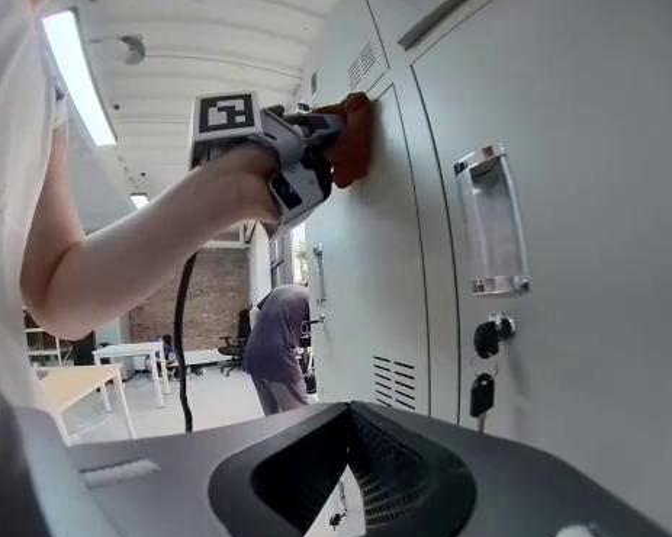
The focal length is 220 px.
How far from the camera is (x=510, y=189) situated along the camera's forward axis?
0.116 metres

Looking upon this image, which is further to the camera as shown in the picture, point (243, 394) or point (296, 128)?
point (243, 394)

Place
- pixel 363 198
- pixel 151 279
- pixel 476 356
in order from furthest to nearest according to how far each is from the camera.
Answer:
pixel 363 198
pixel 151 279
pixel 476 356

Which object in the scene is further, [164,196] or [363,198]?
[363,198]

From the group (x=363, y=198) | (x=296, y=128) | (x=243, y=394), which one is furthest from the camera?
(x=243, y=394)

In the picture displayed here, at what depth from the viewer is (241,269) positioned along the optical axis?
181.11 inches

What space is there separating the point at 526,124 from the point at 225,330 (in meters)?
4.999

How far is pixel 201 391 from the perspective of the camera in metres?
2.875

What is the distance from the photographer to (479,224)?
13.6 centimetres

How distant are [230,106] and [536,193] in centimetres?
25.0

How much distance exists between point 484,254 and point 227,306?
16.167ft

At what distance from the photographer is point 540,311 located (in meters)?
0.097

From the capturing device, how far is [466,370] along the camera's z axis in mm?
137

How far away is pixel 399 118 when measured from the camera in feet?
0.677

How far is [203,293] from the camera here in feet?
13.793

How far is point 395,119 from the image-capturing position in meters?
0.212

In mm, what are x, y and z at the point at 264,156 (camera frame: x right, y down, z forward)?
(-64, -103, 188)

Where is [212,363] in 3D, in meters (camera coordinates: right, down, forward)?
(-2.471, 1.812, 3.790)

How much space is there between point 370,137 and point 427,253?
169mm

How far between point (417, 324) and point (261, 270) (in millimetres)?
4207

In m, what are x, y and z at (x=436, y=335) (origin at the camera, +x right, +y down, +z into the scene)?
(0.084, 0.055, 0.166)

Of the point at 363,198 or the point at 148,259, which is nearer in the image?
the point at 148,259

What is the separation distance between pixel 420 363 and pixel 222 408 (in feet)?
10.907
